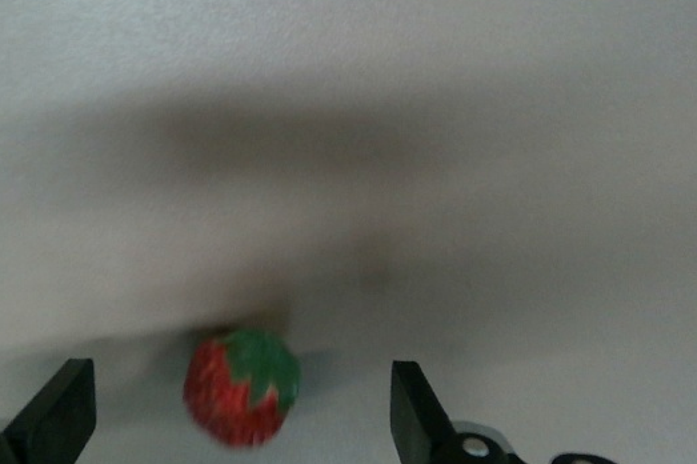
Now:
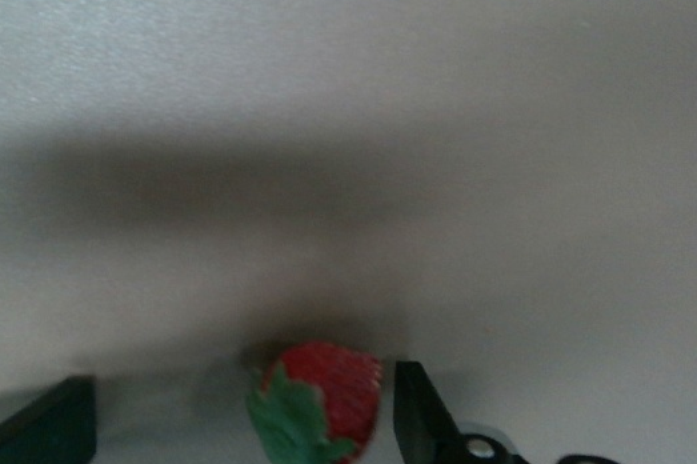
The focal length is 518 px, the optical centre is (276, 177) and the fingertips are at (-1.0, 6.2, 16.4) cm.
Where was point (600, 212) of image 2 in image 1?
[600, 175]
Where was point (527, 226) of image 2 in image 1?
[525, 187]
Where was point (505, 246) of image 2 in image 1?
[502, 206]
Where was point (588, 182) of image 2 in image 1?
[589, 144]
